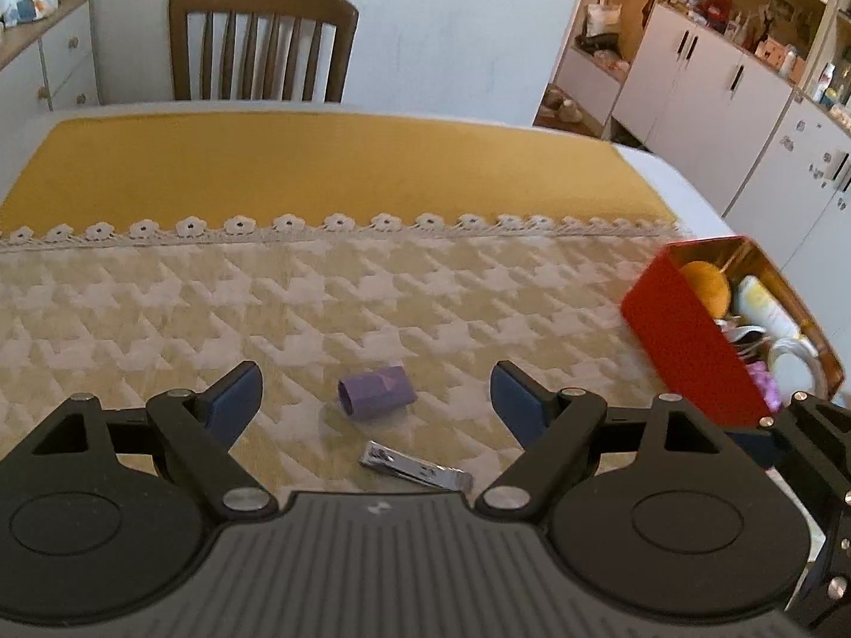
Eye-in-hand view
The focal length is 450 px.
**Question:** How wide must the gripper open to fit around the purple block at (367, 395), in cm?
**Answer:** 2.3 cm

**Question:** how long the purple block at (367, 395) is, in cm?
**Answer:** 3.7 cm

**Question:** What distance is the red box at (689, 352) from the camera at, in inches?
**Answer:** 9.5 in

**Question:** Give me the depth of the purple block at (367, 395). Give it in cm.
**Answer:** 21.0 cm

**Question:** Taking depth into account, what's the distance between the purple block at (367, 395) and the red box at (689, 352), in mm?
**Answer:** 217 mm

